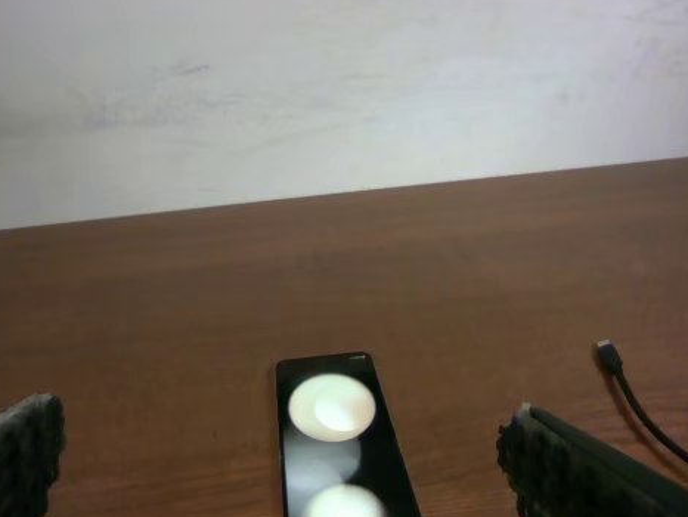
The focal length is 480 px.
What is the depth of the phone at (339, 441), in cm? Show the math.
Physical size ~ 7.1 cm
Edge pixels: (281, 447), (396, 437)
Apparent size = sqrt((396 - 281)**2 + (447 - 437)**2) = 115 px
Depth = focal length * physical size / apparent size = 480 * 7.1 / 115 = 29.6 cm
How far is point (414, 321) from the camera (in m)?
0.39
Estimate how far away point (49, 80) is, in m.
0.54
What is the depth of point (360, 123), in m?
0.60
